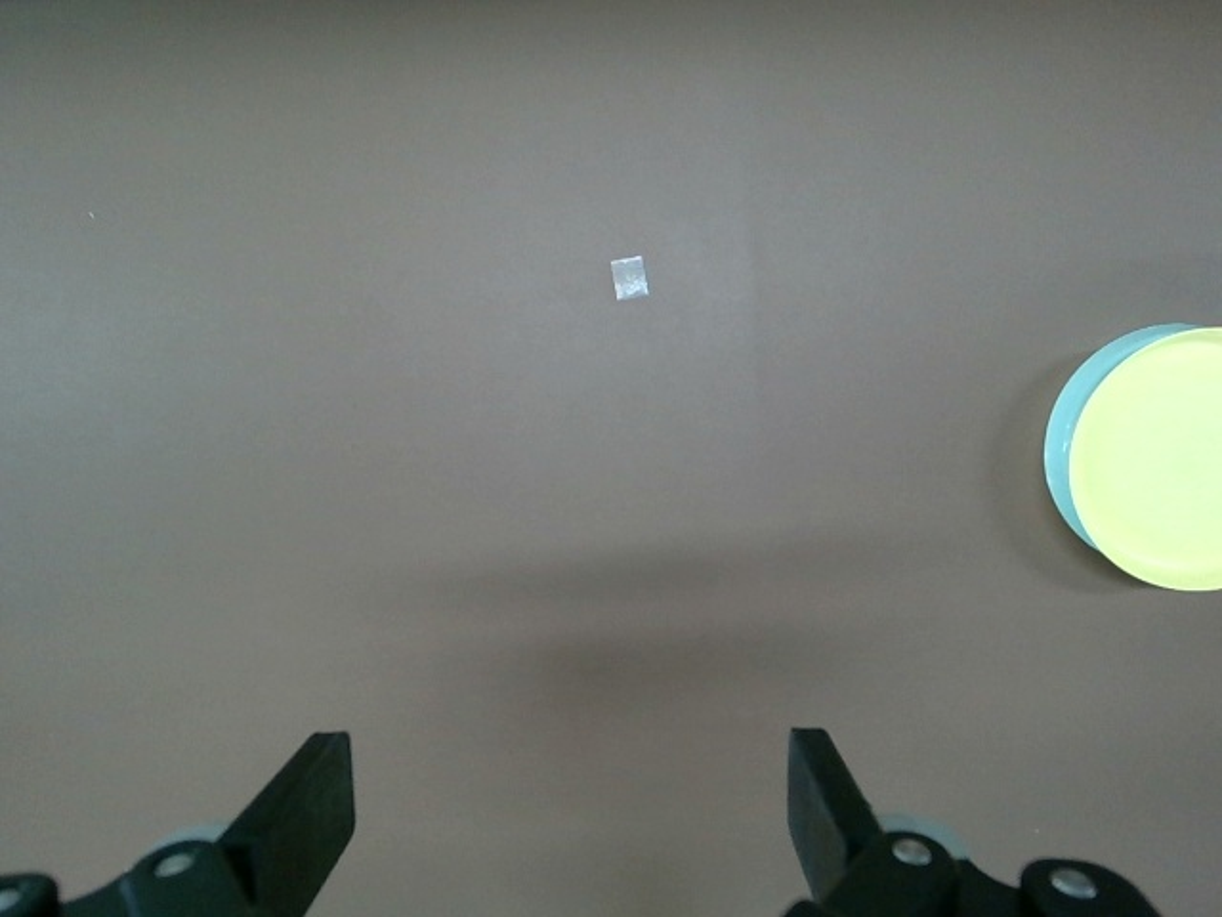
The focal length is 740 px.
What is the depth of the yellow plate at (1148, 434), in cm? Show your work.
Real size ~ 16.7 cm
Edge pixels: (1145, 348), (1145, 579)
Size in pixels = 579 - 348 = 231 px
Depth = focal length * real size / size in pixels = 740 * 16.7 / 231 = 53.5 cm
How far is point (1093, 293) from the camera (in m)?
0.537
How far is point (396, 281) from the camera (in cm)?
56.3
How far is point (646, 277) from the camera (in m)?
0.552
